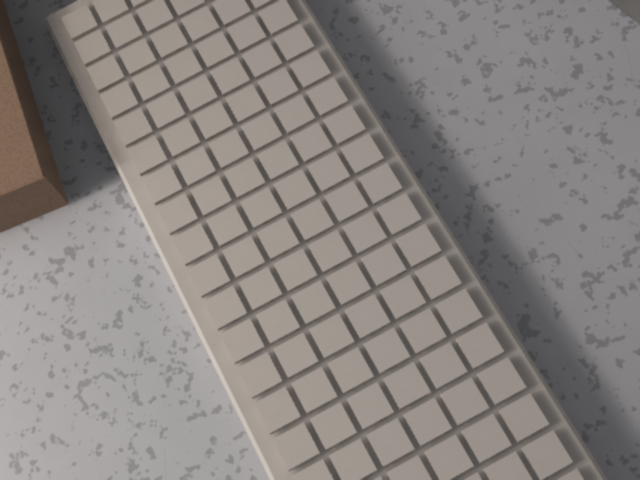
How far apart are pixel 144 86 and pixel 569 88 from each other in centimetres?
22.1

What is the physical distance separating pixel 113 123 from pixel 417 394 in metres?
0.216

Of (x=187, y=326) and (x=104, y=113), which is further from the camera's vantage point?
(x=104, y=113)

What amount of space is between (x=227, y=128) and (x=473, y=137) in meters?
0.126

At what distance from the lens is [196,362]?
52.9cm

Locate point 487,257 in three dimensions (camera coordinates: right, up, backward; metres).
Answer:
(0.081, -0.009, -0.528)

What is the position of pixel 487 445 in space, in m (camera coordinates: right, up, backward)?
(0.074, -0.090, -0.477)

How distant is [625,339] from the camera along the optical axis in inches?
19.81

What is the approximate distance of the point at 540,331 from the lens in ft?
1.674

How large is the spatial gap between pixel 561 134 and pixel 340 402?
177mm

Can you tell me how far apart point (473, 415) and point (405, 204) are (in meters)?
0.108

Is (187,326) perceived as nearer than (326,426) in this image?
No

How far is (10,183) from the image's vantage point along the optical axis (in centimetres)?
54.1

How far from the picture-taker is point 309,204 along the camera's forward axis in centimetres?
53.3

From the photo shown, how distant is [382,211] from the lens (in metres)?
0.526

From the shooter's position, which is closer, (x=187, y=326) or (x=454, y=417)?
(x=454, y=417)

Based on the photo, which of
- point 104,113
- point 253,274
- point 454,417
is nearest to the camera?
point 454,417

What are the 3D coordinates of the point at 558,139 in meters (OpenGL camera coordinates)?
(0.120, 0.050, -0.546)

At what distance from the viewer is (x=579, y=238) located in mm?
525

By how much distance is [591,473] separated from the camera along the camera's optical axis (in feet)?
1.540

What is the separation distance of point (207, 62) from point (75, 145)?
0.278ft

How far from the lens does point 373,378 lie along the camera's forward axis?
0.499 meters

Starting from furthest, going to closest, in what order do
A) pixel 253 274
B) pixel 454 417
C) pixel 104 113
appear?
1. pixel 104 113
2. pixel 253 274
3. pixel 454 417
